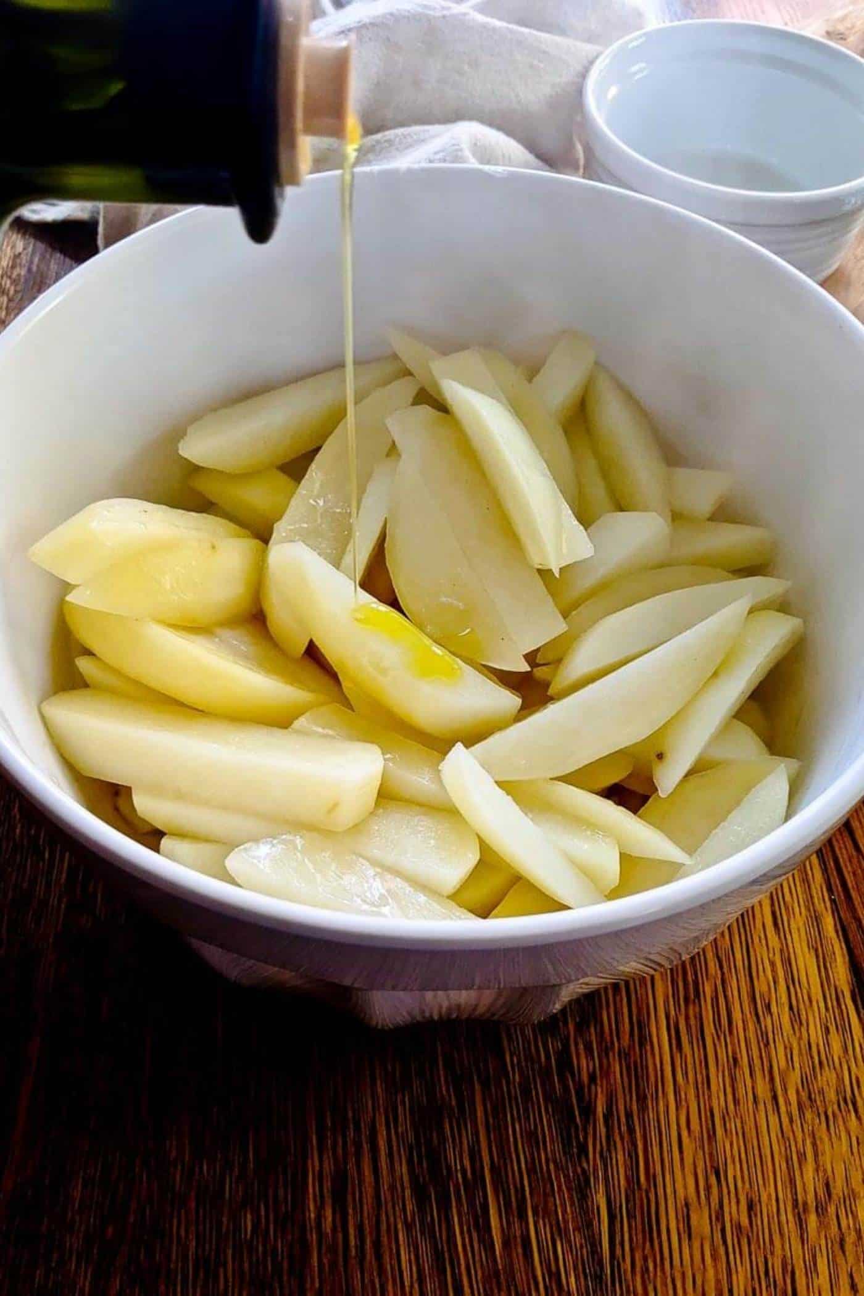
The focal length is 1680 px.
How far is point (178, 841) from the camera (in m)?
0.45
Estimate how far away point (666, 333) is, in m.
0.56
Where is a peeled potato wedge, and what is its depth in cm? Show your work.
Position in the image: (215, 758)
Edges: (44, 719), (376, 795)
Size in pixels = √((376 - 44)² + (795 - 719)²) = 341 px
Real size ≈ 9.1 cm
Depth = focal length · real size / size in pixels = 1680 · 9.1 / 341 = 44.8 cm
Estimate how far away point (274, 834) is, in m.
0.45
